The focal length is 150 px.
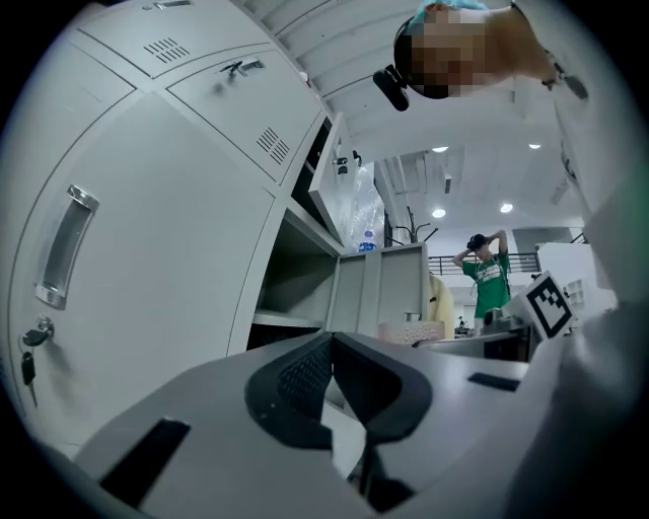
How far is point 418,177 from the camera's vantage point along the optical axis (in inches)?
157.07

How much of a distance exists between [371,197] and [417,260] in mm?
607

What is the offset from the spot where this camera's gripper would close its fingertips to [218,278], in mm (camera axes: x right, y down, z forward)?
(-147, -29, 65)

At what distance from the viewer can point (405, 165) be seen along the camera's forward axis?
12.500 ft

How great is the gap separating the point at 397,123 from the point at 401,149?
264mm

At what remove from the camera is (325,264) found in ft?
1.783

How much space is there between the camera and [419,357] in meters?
0.061

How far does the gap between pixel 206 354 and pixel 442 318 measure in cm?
91.9

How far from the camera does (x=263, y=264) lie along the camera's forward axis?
0.239 metres

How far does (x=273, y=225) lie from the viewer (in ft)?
0.846

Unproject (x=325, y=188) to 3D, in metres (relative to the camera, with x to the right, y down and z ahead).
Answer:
(-0.002, -0.151, 0.306)

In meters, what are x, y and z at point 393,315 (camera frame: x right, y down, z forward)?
(0.146, 0.122, 0.302)

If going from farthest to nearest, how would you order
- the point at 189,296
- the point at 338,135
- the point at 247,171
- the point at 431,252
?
the point at 431,252 > the point at 338,135 > the point at 247,171 > the point at 189,296

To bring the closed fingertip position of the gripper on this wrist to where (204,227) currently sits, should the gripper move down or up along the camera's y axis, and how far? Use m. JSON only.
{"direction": "up", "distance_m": 0.093}

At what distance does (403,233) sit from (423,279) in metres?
6.710

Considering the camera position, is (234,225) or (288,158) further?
(288,158)

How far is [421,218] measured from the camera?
17.733 feet

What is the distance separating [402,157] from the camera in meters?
3.644

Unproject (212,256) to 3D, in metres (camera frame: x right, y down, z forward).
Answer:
(-0.144, -0.003, 0.169)

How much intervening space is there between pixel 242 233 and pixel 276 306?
464mm

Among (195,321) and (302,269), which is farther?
(302,269)

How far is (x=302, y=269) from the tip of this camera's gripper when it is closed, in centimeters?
49.5

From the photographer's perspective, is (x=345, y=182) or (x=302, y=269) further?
(x=302, y=269)

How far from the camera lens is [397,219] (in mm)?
5257

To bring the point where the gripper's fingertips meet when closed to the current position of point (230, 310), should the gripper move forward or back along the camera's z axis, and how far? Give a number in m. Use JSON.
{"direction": "forward", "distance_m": 0.076}

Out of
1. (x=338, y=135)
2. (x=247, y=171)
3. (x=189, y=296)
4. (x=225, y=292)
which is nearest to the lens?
(x=189, y=296)

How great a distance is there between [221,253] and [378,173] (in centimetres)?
451.0
